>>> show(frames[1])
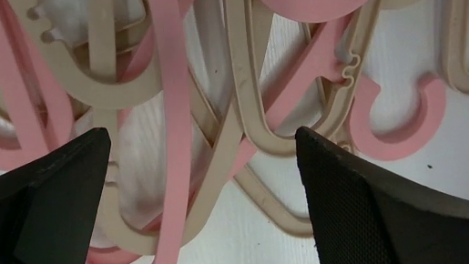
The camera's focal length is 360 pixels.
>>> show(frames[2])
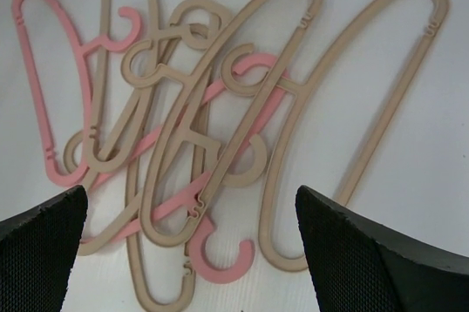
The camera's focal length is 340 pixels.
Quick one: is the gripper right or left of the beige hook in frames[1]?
Left.
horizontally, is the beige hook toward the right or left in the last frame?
Left.
